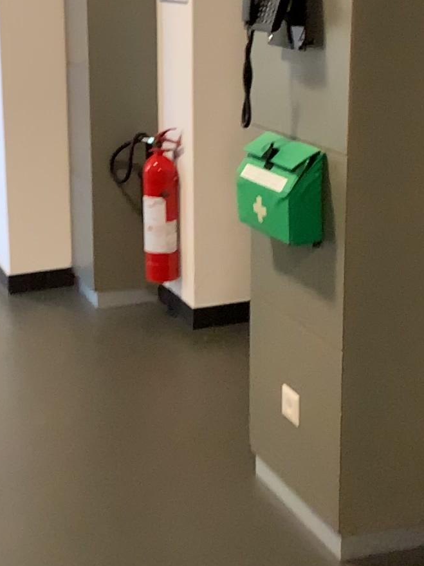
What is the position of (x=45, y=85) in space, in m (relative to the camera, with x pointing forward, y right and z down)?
(4.44, -0.74, -0.87)

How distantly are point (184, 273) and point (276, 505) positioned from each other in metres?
1.54

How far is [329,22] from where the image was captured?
247 centimetres

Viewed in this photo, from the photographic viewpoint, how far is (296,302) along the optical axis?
9.13ft

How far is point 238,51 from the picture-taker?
3905mm

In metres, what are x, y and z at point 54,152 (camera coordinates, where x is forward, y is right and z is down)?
(4.51, -0.70, -0.57)

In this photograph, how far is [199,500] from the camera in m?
3.12

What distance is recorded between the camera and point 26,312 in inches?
183

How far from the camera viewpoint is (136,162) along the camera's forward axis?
14.1 feet

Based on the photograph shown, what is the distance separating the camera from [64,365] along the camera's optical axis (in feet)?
13.4

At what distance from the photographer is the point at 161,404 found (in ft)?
12.3

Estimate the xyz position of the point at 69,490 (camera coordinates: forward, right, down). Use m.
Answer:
(3.15, -0.43, 0.62)

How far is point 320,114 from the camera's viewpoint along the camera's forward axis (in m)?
2.59
